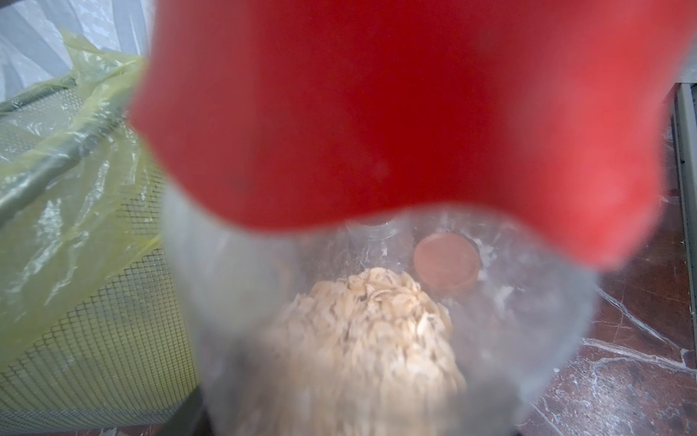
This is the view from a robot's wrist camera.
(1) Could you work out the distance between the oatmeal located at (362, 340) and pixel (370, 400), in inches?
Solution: ~0.6 in
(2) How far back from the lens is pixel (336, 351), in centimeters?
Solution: ~6.3 cm
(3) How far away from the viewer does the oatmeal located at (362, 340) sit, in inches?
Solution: ~2.8 in
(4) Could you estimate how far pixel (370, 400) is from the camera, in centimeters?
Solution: ~7.0 cm
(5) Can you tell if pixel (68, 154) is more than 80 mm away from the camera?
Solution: Yes
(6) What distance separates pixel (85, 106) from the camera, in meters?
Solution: ~0.131 m
